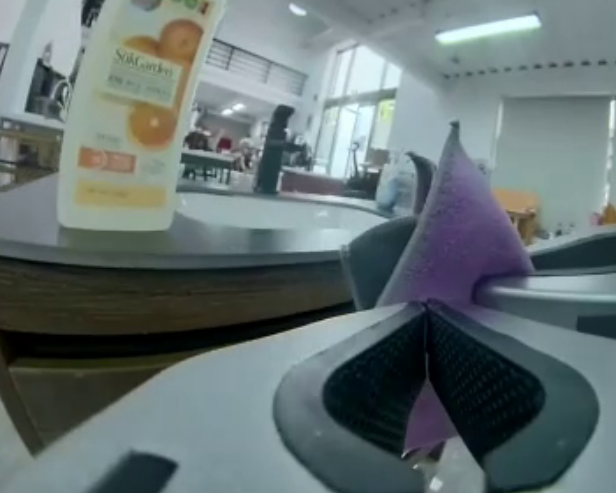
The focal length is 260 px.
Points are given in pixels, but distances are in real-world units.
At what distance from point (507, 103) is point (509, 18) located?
6.589ft

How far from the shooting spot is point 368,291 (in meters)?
0.148

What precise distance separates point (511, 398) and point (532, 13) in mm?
2845

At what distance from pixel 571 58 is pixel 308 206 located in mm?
4031

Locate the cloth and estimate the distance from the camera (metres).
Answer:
[453,229], 0.100 metres

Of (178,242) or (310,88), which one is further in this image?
(310,88)

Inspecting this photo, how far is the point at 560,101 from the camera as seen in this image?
2.168 m

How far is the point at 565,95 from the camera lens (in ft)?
6.765

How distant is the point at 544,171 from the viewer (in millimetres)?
2614

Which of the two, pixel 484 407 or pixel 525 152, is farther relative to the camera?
pixel 525 152

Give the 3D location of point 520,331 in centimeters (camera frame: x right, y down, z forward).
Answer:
(6.5, 3.3, 7.1)

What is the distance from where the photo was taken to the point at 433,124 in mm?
3911

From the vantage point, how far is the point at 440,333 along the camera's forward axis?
96 mm

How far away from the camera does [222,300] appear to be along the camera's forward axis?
24.3 centimetres

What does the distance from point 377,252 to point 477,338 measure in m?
0.075

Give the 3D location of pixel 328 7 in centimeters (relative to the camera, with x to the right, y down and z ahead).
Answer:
(-1.1, -275.9, 244.8)

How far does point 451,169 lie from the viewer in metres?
0.096

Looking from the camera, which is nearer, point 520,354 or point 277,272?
point 520,354
